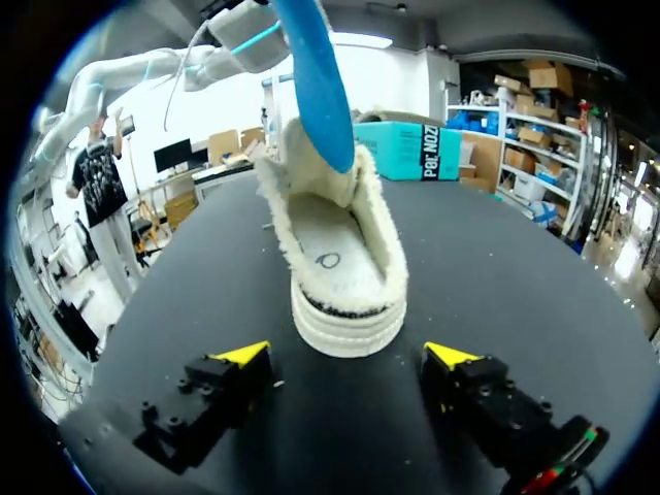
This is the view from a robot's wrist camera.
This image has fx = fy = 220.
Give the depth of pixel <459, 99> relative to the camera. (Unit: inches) Roughly 103.0 in from the viewpoint.
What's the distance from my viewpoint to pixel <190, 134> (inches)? The camera is 84.5 in from pixel <190, 134>.
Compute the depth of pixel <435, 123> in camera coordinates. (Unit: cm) Looks like 173.7 cm.
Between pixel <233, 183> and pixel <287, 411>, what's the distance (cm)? I'd say 70.0 cm.
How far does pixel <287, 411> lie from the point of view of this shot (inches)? Pixel <287, 411> sits about 3.8 in away.
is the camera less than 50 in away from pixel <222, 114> no
